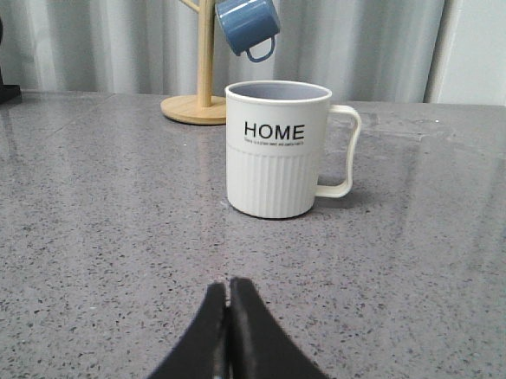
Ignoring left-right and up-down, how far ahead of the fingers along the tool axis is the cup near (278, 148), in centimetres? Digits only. 19.8
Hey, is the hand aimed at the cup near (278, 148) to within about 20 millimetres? Nope
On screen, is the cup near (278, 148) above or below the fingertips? Above
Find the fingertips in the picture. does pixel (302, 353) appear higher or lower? Lower
